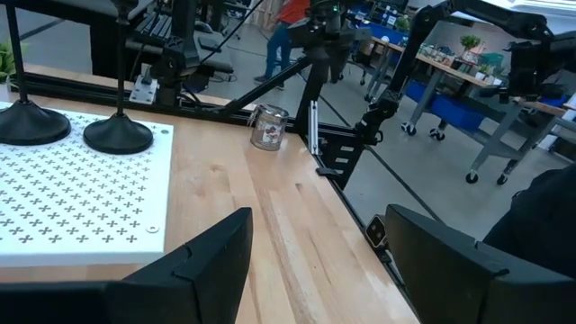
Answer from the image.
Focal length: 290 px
[INFO] L/R offset from the fingertips to the black candle stick holder at <32, 125>: Left 26 cm.
[INFO] forward end effector travel left to the black candle stick holder at <32, 125>: 17 cm.
